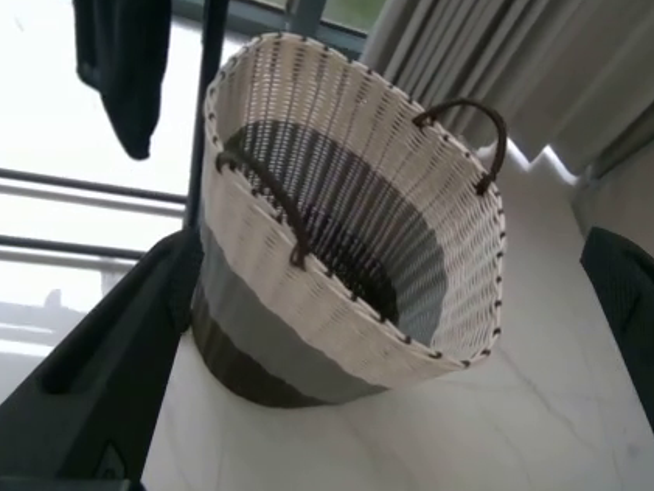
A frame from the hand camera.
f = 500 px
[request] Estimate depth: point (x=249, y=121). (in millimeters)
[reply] Depth: 778 mm.
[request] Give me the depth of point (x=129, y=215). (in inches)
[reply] Somewhere near 38.5 in.
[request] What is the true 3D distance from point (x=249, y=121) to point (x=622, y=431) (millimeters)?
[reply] Somewhere around 1010 mm.
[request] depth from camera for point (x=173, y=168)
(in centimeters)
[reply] Estimated at 105.2 cm.
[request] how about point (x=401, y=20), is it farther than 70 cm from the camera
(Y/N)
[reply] Y
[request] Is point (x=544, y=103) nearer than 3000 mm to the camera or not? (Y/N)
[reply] Y
